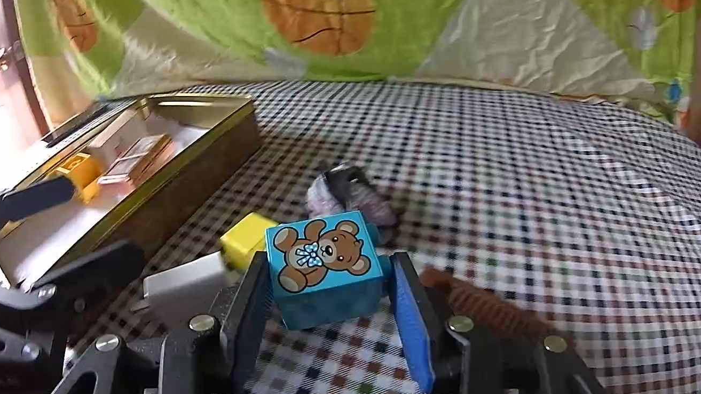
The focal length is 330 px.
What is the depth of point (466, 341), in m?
0.066
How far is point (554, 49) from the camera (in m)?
0.343
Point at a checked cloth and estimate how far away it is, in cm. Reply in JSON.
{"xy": [596, 218], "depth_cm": 20.0}
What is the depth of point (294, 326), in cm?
11.4
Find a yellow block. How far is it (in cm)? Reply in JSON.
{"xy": [246, 238], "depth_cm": 19.0}
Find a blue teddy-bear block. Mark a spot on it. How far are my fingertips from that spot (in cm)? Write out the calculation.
Where the fingertips would meet: pixel (331, 266), depth ≈ 12.9 cm
Blue teddy-bear block: pixel (326, 271), depth ≈ 10.7 cm
Forward = object depth − fingertip depth = 10.7 − 12.9 = -2.2 cm
Right of the fingertips ≈ -0.2 cm
Down from the fingertips ≈ -0.4 cm
Distance = √(forward² + right² + down²) = √((-2.2)² + (-0.2)² + (-0.4)²) = 2.2 cm
